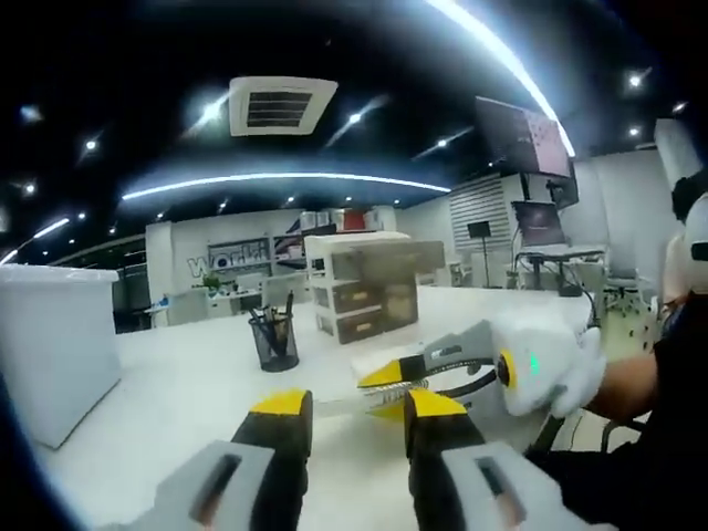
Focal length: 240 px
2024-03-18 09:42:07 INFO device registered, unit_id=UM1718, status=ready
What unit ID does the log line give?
The log line gives the unit ID as UM1718.

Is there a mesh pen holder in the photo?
Yes, there is a dark mesh holder with pens in it.

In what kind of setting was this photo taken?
An indoor office or workspace

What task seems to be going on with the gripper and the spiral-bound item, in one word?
Grasping

What depth would a depth sensor at the camera report for pixel [241, 293]?
2.75 m

